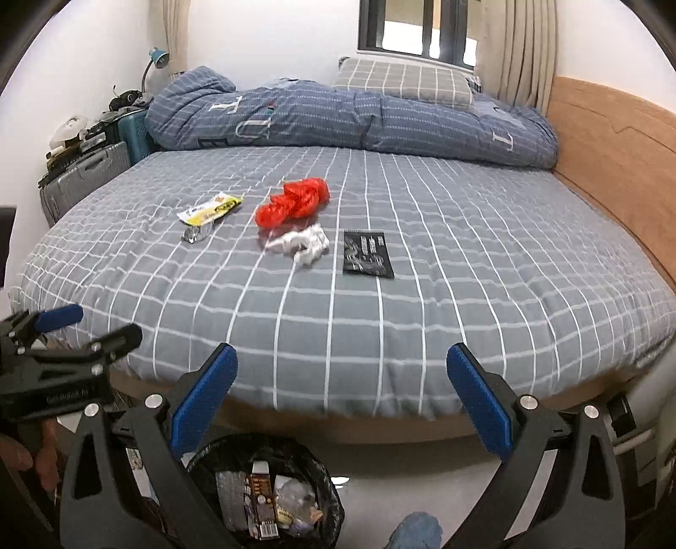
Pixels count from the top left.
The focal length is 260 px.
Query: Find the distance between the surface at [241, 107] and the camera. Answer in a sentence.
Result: The range from the camera to the surface at [241, 107] is 0.778 m.
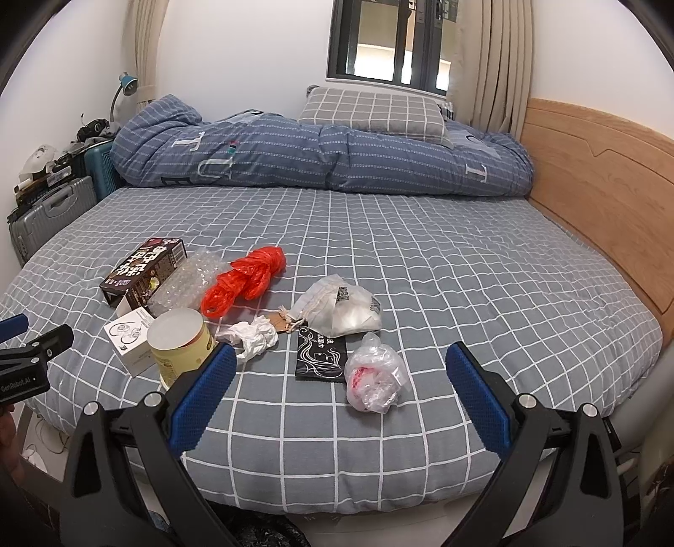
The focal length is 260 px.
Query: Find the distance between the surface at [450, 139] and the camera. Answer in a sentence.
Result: The range from the camera to the surface at [450, 139] is 0.844 m.
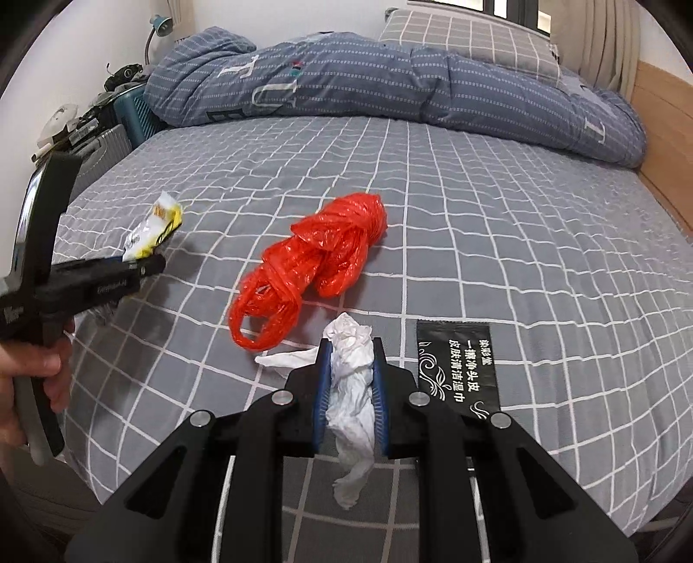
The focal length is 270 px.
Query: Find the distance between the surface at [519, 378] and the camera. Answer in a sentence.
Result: The range from the camera to the surface at [519, 378] is 0.157 m.
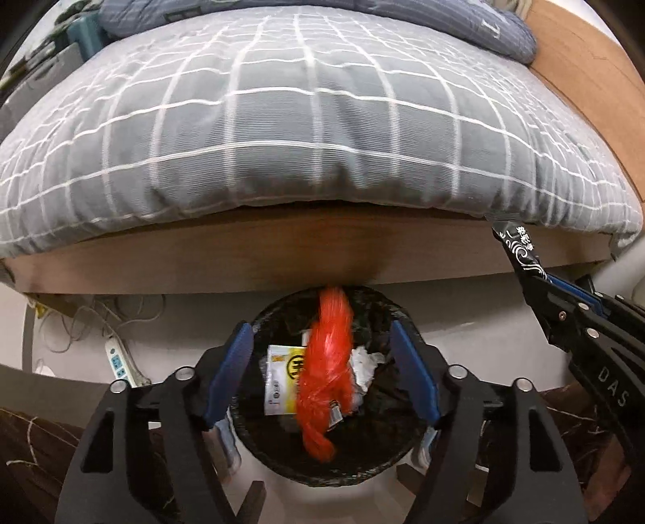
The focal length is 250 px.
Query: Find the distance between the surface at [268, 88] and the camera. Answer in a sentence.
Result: The range from the camera to the surface at [268, 88] is 0.114 m.
